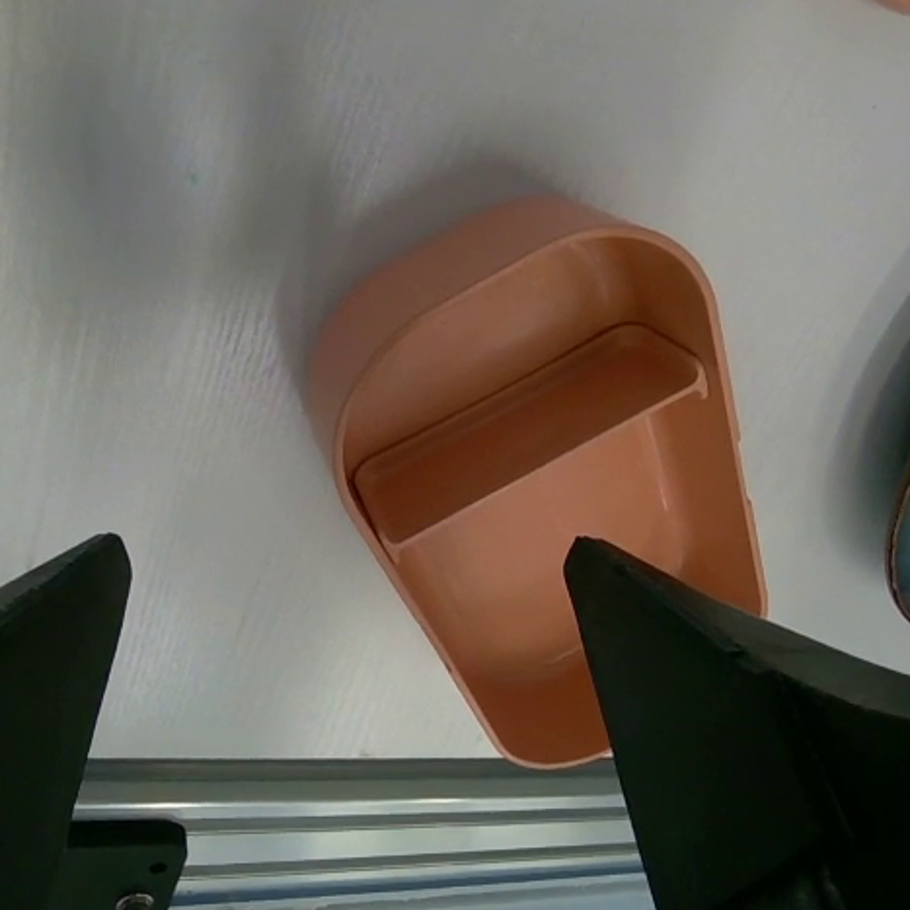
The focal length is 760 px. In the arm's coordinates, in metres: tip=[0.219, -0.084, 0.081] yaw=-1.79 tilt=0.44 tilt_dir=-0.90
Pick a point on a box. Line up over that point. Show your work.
Box: pixel (534, 546)
Going straight down, the gripper lands at: (281, 396)
Gap right in the picture ≈ 0.084 m
Gap up in the picture ≈ -0.066 m
Picture right, in the arm's axes = (cos(yaw), sin(yaw)) = (cos(-1.79), sin(-1.79)) = (-0.217, -0.976)
Picture up, in the arm's axes = (-sin(yaw), cos(yaw)) = (0.976, -0.217)
Move = gap right × picture right + gap up × picture up = 0.084 × (-0.217, -0.976) + (-0.066) × (0.976, -0.217) = (-0.083, -0.068) m
Goal = tip + move = (0.219, -0.084) + (-0.083, -0.068) = (0.136, -0.152) m
Distance to move = √((-0.083)² + (-0.068)²) = 0.107 m
Lined up before the move (within 0.02 m)? 0.107 ≥ 0.02, so no
